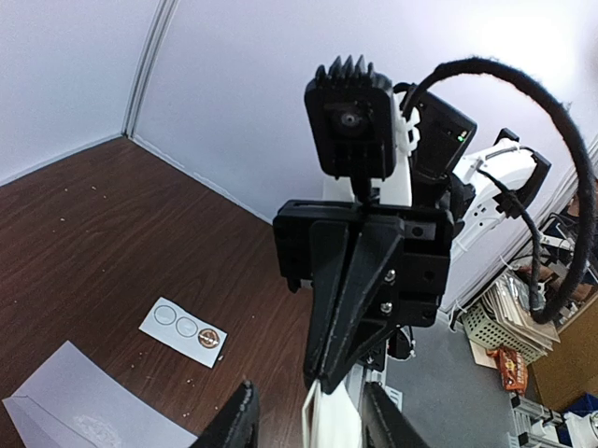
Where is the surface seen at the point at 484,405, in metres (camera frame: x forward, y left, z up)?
(0.559, -0.398, -0.387)

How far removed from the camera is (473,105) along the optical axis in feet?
1.809

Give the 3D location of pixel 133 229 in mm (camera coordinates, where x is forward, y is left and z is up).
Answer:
(502, 309, 8)

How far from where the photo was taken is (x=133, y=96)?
2.263 feet

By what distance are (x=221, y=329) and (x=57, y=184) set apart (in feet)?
1.409

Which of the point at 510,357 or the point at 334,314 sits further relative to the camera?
the point at 510,357

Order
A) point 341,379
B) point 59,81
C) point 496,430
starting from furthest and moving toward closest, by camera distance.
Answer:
point 496,430
point 59,81
point 341,379

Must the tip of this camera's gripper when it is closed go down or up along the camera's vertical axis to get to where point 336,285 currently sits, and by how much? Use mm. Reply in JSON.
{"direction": "up", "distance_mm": 30}

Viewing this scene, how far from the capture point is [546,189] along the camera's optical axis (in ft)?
1.890

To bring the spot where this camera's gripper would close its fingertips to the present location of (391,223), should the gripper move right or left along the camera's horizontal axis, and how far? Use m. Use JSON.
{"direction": "right", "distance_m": 0.041}

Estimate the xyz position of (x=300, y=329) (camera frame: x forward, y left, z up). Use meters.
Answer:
(0.519, 0.012, -0.164)

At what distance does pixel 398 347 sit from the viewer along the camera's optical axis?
58.5 centimetres

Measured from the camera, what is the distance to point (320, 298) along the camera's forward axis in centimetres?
13.1

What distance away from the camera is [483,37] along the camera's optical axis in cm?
48.0

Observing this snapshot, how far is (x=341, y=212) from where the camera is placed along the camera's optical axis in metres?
0.171

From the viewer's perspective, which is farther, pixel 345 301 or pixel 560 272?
pixel 560 272

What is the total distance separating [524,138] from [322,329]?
67.4 centimetres

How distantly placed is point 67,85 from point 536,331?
48.46 inches

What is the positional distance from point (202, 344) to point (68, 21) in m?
0.619

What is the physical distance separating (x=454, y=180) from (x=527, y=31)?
0.505 meters

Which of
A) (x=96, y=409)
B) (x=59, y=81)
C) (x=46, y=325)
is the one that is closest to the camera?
(x=96, y=409)

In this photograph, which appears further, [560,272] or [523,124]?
[560,272]

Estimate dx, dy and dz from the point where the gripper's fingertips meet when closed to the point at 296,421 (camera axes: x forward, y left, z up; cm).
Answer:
(28.9, 1.6, -20.7)

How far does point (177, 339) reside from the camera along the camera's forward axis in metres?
0.394

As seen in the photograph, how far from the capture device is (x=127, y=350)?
0.344m

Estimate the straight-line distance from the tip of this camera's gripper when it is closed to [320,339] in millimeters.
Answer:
28

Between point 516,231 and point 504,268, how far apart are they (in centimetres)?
9.8
